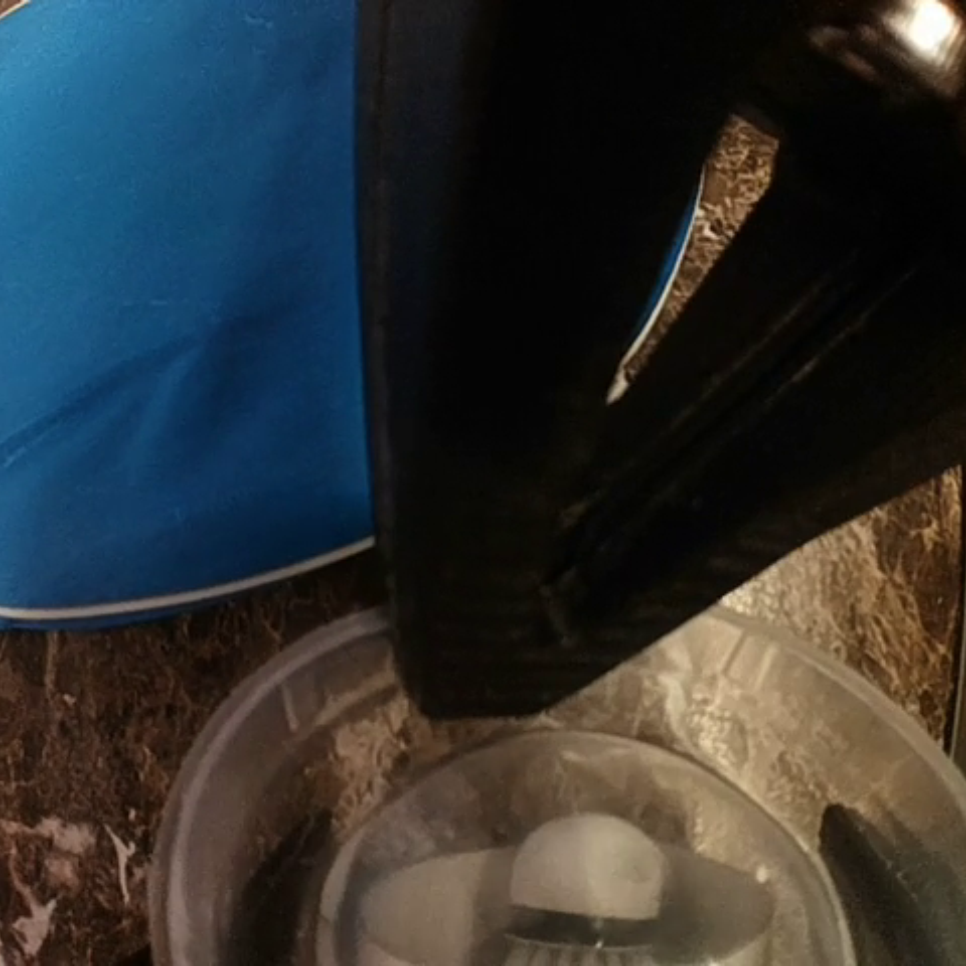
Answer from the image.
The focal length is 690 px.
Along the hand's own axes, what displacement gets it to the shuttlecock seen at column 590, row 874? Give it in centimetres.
0 centimeters right; 3 centimeters down; 1 centimeter forward

